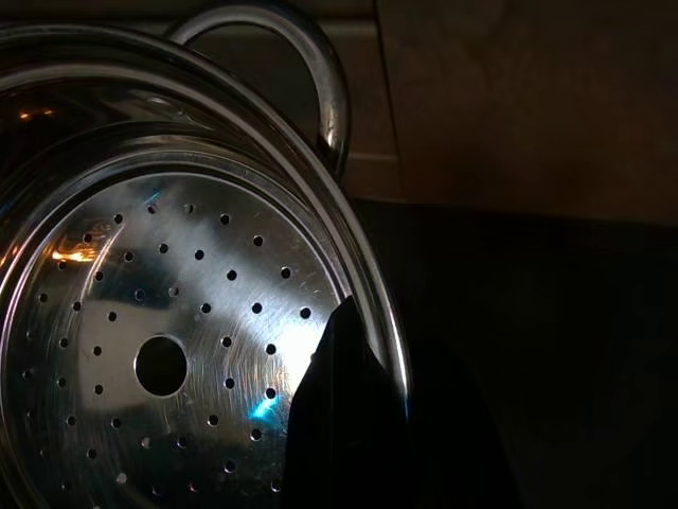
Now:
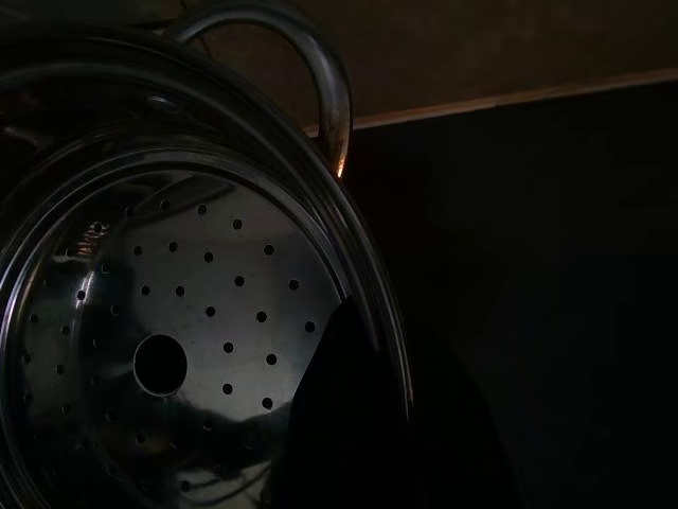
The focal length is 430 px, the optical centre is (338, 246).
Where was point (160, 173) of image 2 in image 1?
moved
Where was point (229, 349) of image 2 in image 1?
moved
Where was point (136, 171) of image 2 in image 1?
moved
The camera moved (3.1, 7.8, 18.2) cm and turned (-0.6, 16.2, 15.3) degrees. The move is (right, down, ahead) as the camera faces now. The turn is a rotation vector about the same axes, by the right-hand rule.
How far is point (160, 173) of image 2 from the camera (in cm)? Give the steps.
Match in image 1: it moved, so can't triangulate
Depth ≈ 17.6 cm
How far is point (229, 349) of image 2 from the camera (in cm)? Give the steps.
Match in image 1: it moved, so can't triangulate
Depth ≈ 17.2 cm
